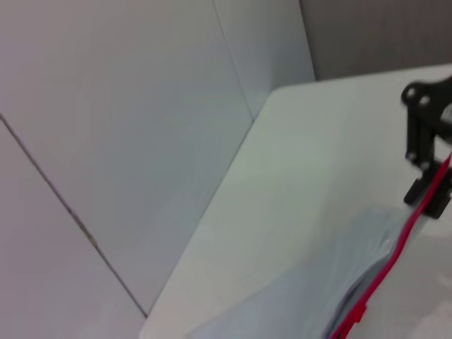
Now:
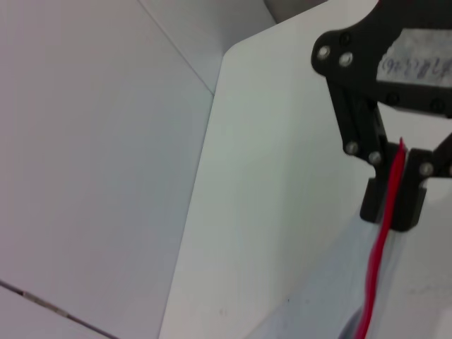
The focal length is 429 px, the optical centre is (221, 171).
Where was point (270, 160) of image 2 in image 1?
[293, 184]
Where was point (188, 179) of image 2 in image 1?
[215, 181]
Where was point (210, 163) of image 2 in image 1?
[236, 174]
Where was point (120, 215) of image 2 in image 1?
[157, 185]
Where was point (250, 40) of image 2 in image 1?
[297, 87]
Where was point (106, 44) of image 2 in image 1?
[188, 45]
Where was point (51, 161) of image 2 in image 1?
[123, 116]
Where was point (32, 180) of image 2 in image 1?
[106, 124]
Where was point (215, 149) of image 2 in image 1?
[244, 164]
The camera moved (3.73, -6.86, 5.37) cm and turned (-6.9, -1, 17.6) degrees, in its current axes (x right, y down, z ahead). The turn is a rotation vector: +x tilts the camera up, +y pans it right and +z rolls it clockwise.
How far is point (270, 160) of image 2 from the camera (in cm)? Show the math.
In image 1: (293, 184)
Lens distortion: small
Without the rotation = (293, 184) rotated by (6.9, 1, -17.6) degrees = (294, 109)
Parallax in y = 109 - 160 = -51 px
Pixels from centre = 109 - 171 = -62 px
Depth = (focal length · move down - pixels from centre · move ahead) / parallax = (429 · (-6.86) - (-62) · 5.37) / (-51) = (-2942.94 - (-332.94)) / (-51) = -2610 / (-51) = 51.2 cm
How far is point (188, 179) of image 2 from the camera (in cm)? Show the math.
In image 1: (215, 181)
Lens distortion: small
Without the rotation = (215, 181) rotated by (6.9, 1, -17.6) degrees = (218, 130)
Parallax in y = 130 - 179 = -49 px
Pixels from centre = 130 - 171 = -41 px
Depth = (focal length · move down - pixels from centre · move ahead) / parallax = (429 · (-6.86) - (-41) · 5.37) / (-49) = (-2942.94 - (-220.17)) / (-49) = -2722.77 / (-49) = 55.6 cm
